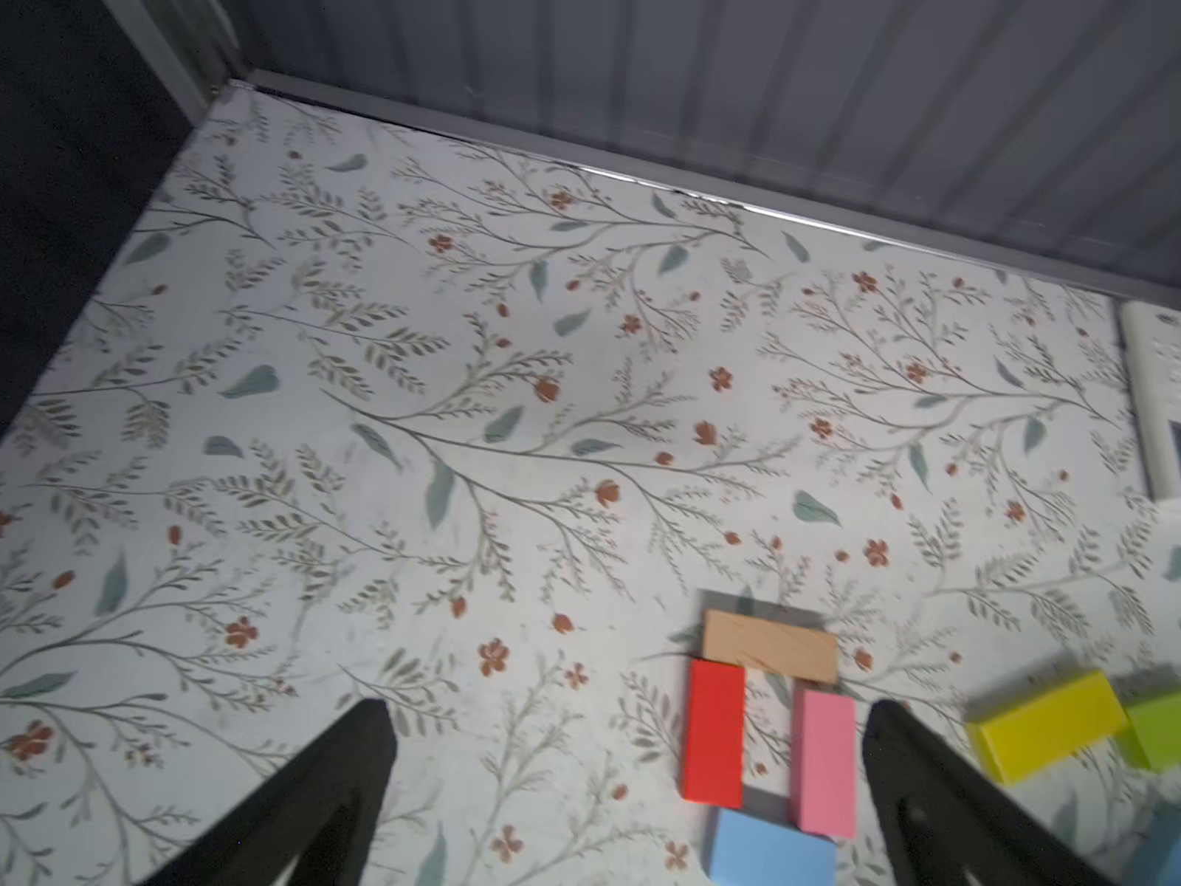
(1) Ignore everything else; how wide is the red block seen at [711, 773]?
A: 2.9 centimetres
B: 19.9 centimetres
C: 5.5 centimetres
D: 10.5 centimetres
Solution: A
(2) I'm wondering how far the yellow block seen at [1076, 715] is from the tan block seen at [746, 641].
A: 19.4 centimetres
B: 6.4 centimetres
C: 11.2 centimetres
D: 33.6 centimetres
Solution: A
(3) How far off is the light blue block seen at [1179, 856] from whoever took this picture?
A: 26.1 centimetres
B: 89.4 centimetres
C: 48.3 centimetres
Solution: A
